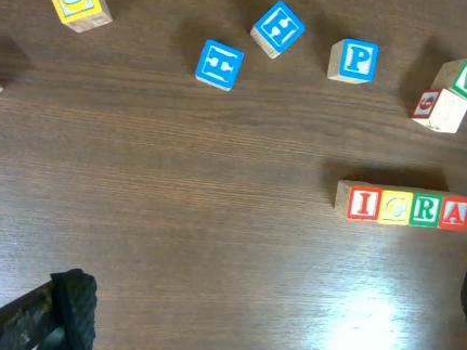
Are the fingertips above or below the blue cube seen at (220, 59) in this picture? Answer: below
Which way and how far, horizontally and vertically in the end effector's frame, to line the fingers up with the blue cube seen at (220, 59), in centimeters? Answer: left by 3.6 centimeters and up by 2.5 centimeters
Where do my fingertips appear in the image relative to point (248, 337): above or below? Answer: above
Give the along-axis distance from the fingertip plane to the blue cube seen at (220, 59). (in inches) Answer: approx. 8.2 inches
